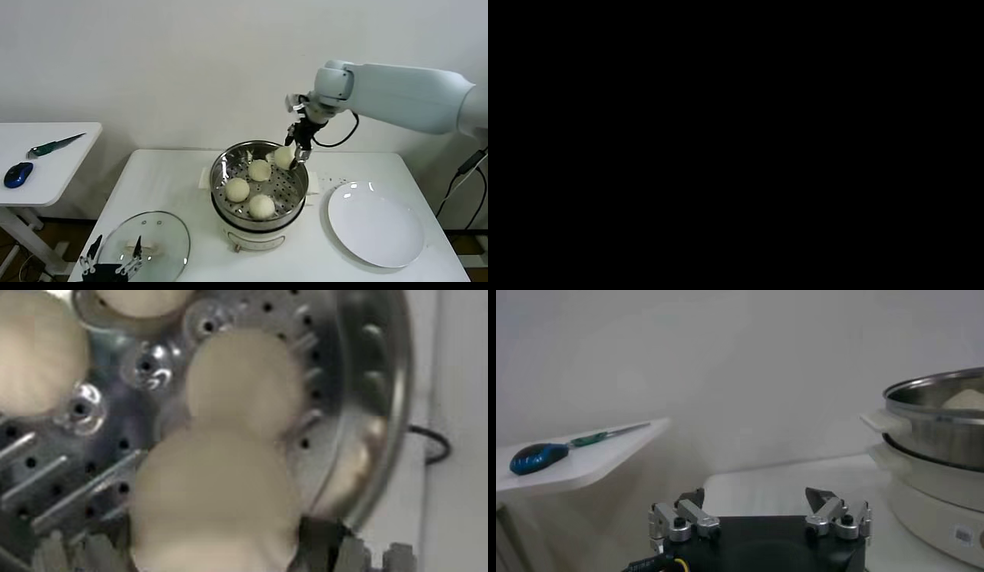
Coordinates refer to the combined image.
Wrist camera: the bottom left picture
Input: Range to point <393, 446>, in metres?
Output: Depth: 0.294 metres.
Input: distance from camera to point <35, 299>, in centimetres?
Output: Around 28.7 centimetres.
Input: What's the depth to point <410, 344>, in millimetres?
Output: 297 millimetres, roughly.
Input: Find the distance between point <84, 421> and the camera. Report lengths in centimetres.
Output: Roughly 32.8 centimetres.
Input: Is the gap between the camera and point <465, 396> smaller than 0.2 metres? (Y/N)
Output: N
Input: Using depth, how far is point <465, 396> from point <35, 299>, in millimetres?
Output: Around 439 millimetres, point to point.
